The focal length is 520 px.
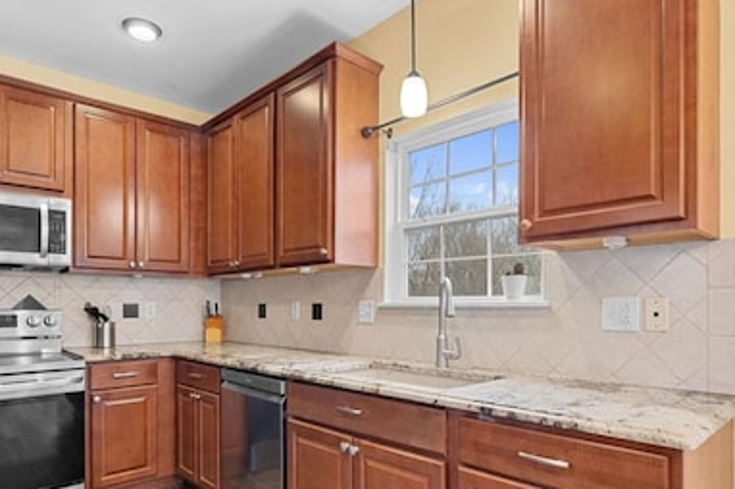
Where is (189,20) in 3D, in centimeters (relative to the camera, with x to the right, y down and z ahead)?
(-93, -116, 287)

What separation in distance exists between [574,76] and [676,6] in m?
0.31

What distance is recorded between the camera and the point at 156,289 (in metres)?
3.78

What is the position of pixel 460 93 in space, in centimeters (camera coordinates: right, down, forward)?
(42, -67, 243)

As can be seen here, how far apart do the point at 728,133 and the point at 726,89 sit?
138 mm

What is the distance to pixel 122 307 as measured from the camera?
361cm

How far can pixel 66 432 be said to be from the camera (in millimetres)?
2693

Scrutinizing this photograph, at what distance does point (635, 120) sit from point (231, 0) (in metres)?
2.02

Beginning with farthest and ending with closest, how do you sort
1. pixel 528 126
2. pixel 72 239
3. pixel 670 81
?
pixel 72 239 → pixel 528 126 → pixel 670 81

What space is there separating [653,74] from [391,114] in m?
1.47

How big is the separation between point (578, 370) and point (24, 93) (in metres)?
3.23

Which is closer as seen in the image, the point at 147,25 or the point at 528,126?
the point at 528,126

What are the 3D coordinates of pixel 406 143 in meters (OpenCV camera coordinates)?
(0.21, -0.51, 2.75)

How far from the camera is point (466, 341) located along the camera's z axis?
2286 mm

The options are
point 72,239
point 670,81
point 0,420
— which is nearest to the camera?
point 670,81

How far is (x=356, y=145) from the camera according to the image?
2.76 meters

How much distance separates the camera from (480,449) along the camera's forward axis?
1496mm

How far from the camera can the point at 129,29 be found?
295 cm

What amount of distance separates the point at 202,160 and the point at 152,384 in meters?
1.57

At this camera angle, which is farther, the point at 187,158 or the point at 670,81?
the point at 187,158

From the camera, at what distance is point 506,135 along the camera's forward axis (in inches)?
91.8

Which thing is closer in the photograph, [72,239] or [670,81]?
[670,81]

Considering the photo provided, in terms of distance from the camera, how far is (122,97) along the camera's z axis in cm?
377
